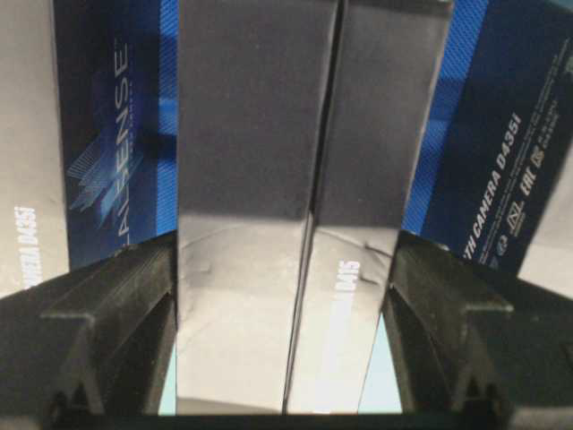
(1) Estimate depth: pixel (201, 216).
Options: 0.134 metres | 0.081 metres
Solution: 0.134 metres
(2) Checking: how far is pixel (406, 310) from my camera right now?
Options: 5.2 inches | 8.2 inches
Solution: 5.2 inches
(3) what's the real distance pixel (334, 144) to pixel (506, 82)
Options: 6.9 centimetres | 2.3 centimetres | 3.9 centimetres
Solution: 6.9 centimetres
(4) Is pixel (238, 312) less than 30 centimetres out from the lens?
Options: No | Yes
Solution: Yes
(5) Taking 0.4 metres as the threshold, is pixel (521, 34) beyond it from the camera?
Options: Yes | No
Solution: No
